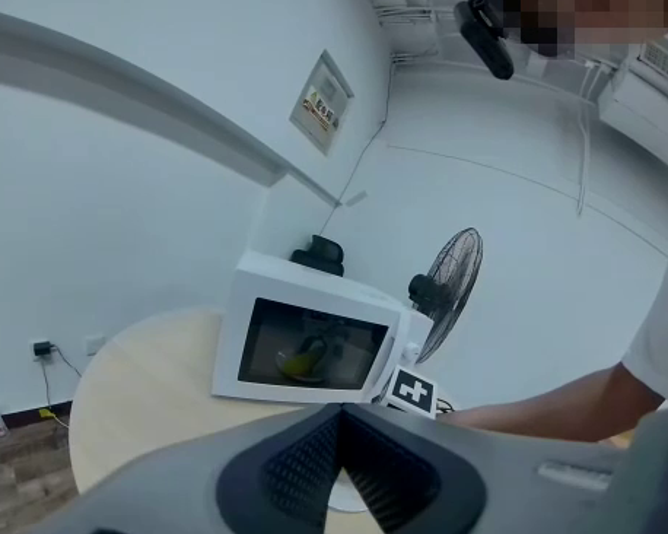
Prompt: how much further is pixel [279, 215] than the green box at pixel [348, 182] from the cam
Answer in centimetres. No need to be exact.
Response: I don't see the green box anywhere in the frame.

Prompt: Where along the depth axis is the fan, counting from the camera (centimetres)? No need to be exact.
Response: 107cm

